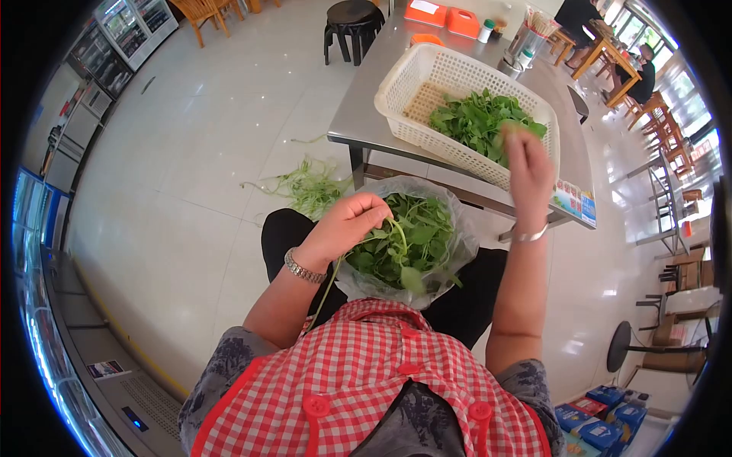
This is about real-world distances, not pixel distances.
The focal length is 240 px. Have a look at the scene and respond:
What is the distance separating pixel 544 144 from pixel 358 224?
46.4 cm

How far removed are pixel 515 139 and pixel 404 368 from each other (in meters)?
0.29

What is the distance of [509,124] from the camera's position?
222 mm

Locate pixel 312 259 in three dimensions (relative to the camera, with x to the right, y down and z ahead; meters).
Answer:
(-0.079, 0.032, 0.306)

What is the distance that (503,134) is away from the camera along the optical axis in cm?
23.1

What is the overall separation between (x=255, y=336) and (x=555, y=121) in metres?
0.72

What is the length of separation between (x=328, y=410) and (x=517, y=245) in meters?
0.30

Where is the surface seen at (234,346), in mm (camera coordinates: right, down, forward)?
(-165, 134, 224)

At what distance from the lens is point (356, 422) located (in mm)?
150

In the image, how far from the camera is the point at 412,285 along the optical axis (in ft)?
1.21

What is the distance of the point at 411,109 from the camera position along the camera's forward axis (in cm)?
49.3

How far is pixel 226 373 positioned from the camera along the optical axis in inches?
6.93

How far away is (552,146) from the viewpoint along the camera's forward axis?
0.37m

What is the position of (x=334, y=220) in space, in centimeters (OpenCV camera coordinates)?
(-4.9, -1.9, 30.3)

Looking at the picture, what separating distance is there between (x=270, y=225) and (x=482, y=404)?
1.702ft

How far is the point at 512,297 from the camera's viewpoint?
0.937 feet

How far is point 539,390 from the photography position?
177 millimetres
